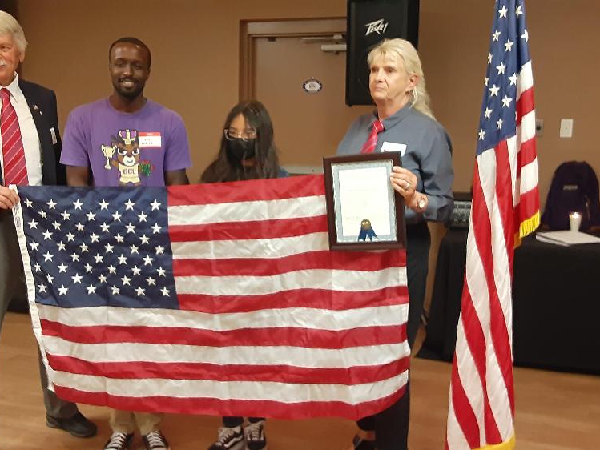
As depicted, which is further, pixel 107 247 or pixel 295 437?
pixel 295 437

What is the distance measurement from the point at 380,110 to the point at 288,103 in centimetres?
276

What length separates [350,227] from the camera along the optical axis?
2014mm

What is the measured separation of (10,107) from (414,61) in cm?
147

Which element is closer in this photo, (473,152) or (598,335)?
(598,335)

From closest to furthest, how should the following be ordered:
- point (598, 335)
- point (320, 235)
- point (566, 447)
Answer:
1. point (320, 235)
2. point (566, 447)
3. point (598, 335)

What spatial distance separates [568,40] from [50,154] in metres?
3.34

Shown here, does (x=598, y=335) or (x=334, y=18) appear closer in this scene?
(x=598, y=335)

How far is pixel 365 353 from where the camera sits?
209 cm

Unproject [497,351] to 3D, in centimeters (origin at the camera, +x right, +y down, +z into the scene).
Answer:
(63, 40, 203)

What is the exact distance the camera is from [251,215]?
7.00 ft

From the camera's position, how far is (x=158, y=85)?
5058 millimetres

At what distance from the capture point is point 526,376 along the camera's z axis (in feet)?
11.6

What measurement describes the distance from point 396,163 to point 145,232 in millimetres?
909

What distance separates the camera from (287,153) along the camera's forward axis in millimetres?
4917

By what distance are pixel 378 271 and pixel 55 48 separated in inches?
168

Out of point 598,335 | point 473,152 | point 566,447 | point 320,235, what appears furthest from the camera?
point 473,152

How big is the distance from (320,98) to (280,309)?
292 centimetres

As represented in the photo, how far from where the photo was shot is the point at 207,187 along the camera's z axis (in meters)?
2.17

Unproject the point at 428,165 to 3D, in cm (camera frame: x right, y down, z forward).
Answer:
(42, -19, 207)

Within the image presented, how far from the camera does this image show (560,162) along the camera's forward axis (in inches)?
167

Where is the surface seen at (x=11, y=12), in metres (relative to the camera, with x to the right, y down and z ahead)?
(-2.39, -1.76, 5.22)

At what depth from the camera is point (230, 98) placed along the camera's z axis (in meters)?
4.91
